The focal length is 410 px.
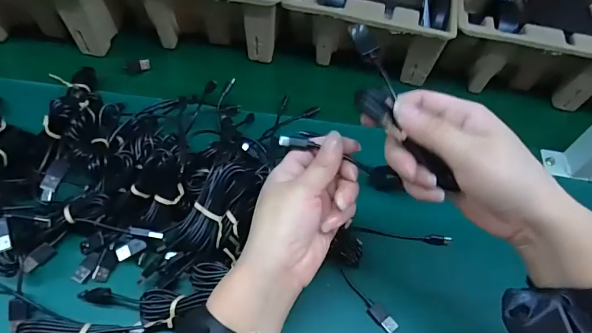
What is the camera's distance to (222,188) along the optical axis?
375mm

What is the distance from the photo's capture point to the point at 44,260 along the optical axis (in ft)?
1.326

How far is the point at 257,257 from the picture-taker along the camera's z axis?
27.1 cm

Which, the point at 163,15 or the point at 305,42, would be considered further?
the point at 305,42

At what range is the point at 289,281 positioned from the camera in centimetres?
27.6

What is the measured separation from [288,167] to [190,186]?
143 mm

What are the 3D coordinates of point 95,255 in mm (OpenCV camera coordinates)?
(-194, 88, 405)

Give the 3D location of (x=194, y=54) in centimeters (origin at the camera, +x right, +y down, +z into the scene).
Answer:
(-15.2, -16.7, 62.7)

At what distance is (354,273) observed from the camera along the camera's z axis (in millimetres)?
411

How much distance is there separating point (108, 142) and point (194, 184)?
0.344ft

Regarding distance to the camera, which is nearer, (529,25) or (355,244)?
(355,244)

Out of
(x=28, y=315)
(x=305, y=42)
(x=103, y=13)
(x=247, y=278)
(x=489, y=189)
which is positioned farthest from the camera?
(x=305, y=42)

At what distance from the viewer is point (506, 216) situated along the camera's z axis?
25.3cm

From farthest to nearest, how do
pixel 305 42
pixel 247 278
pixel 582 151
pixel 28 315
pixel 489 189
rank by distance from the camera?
pixel 305 42 → pixel 582 151 → pixel 28 315 → pixel 247 278 → pixel 489 189

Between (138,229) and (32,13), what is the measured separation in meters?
0.376

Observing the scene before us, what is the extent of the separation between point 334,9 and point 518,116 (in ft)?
1.110

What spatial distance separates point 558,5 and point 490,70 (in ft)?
0.394

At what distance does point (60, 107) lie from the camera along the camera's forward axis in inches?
16.08

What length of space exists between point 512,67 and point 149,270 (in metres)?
0.537

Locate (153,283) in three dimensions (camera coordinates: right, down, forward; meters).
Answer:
(-0.138, 0.114, 0.401)

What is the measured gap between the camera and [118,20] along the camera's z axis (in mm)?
606

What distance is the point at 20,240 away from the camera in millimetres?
401

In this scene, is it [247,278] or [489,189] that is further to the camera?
[247,278]
